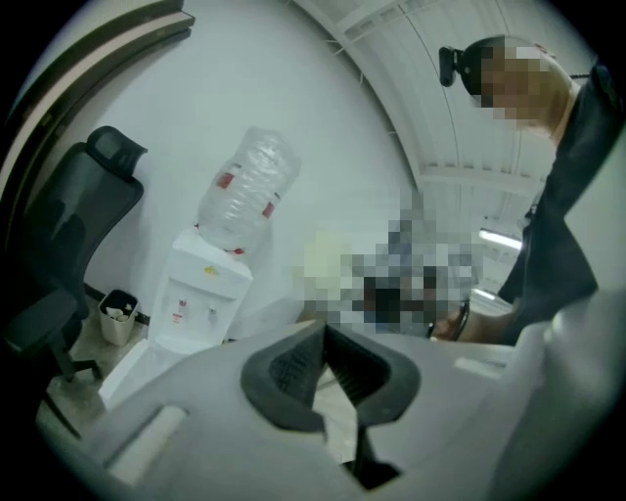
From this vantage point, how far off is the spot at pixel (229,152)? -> 65.7 centimetres
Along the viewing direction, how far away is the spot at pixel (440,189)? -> 176.6 centimetres
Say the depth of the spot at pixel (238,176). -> 42.0 centimetres
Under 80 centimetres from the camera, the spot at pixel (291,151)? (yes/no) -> yes
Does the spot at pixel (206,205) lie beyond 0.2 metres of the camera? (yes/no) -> yes
